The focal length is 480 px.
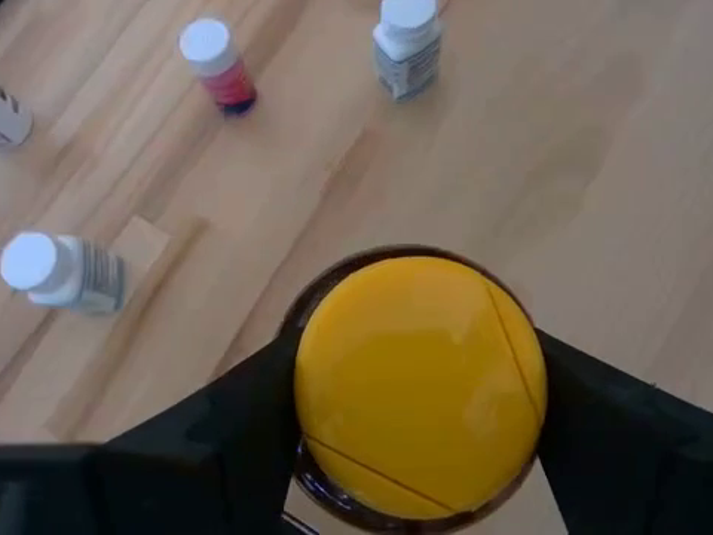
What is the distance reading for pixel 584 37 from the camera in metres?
0.25

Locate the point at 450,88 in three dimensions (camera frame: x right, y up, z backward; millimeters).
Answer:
(82, 156, -417)

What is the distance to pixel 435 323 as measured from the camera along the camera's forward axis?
0.09 m

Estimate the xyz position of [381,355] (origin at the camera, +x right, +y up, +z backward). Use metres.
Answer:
(0.005, -0.017, -0.091)

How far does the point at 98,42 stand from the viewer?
0.46 m

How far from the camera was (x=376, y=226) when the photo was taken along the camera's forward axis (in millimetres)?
394

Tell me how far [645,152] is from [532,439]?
206 mm

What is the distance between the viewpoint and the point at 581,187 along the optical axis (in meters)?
0.23

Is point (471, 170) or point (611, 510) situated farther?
point (471, 170)

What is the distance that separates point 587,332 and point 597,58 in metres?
0.14

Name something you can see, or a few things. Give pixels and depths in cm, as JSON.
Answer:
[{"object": "yellow cap", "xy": [419, 387], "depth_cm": 8.9}]

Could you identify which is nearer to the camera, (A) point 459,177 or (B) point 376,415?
(B) point 376,415

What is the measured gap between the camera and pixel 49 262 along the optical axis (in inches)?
12.65

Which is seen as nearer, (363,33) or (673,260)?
(673,260)

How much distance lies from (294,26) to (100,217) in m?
0.24

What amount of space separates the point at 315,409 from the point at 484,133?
0.20 m

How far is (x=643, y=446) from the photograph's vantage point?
6.2 centimetres

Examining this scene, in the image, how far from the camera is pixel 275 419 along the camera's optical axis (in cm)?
8.1
